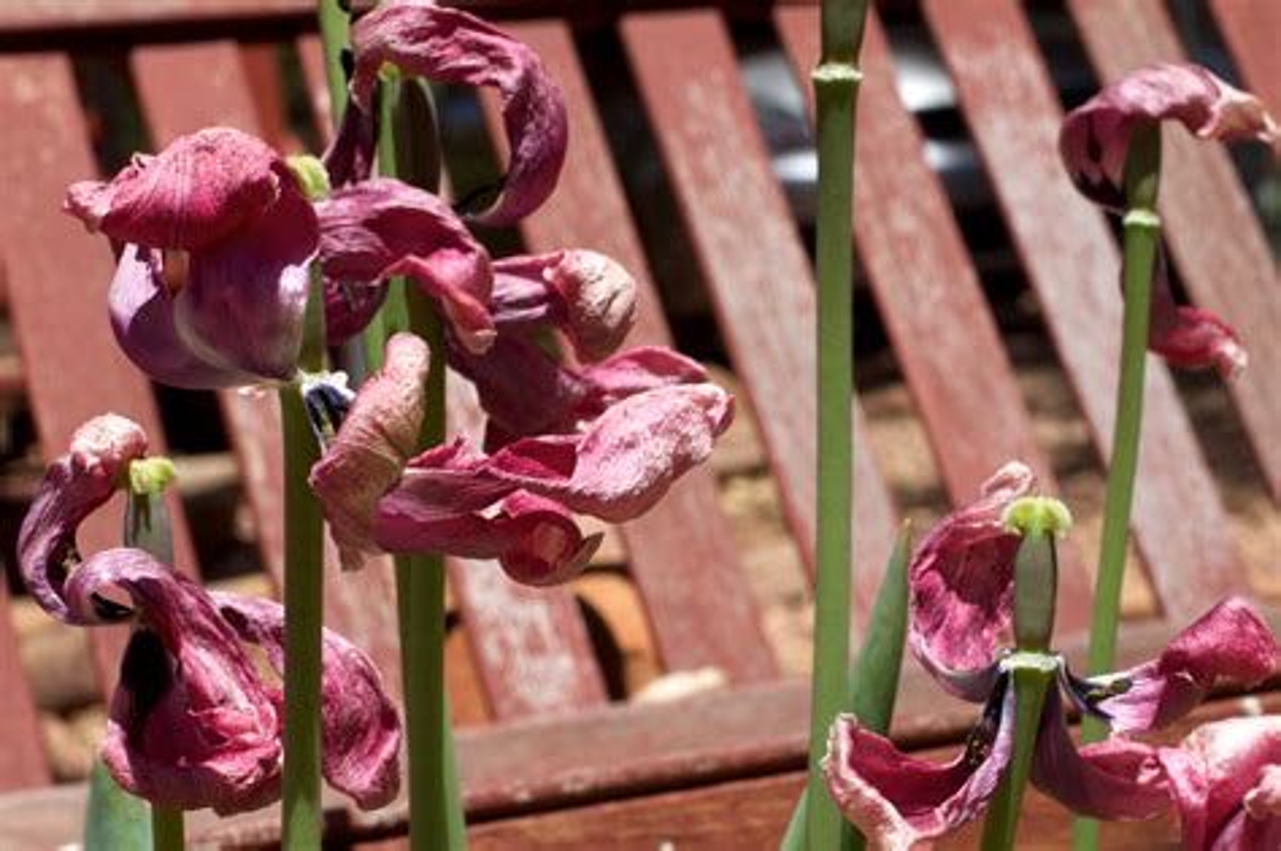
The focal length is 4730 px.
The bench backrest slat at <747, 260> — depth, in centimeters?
around 302.4 cm
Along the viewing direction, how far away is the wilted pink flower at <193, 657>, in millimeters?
around 1054 mm
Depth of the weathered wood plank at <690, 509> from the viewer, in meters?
around 2.791 m
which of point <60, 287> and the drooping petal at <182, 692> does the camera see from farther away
point <60, 287>
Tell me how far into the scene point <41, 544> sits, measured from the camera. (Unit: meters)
around 1.088 m
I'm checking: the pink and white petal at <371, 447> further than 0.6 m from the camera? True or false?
true
